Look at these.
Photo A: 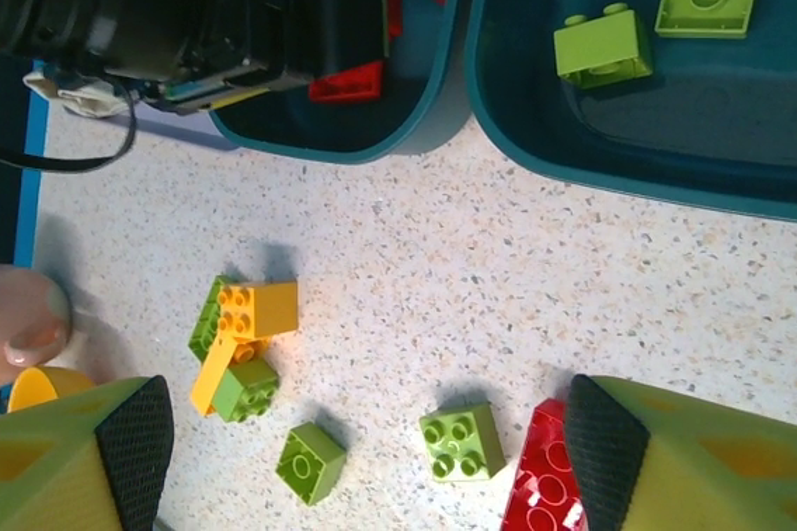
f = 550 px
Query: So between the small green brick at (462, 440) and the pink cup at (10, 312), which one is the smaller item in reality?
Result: The small green brick.
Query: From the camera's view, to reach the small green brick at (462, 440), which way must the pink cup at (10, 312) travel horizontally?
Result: Right.
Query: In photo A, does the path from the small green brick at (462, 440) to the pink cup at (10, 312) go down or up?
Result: Up.
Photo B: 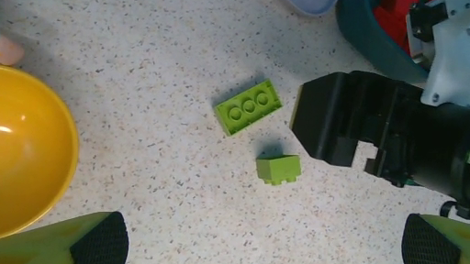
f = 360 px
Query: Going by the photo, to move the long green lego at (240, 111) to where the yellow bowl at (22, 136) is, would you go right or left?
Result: Left.
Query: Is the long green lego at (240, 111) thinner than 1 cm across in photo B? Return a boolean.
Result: False
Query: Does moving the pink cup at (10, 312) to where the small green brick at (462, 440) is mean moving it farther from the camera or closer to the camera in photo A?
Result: Closer.
